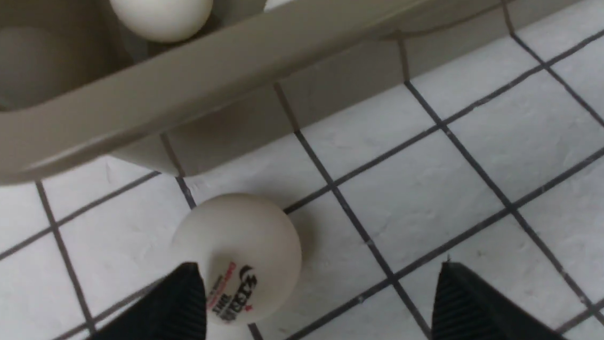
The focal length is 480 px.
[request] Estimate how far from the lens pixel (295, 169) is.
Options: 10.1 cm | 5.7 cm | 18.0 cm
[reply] 18.0 cm
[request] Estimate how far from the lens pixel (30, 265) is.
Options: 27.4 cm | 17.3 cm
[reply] 17.3 cm
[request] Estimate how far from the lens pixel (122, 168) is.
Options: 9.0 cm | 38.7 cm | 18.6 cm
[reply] 18.6 cm
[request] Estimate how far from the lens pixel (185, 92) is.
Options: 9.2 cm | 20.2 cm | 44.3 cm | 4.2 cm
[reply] 9.2 cm
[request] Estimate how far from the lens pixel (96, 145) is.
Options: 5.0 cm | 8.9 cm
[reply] 8.9 cm
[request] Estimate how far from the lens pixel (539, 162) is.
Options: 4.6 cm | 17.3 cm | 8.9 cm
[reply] 17.3 cm
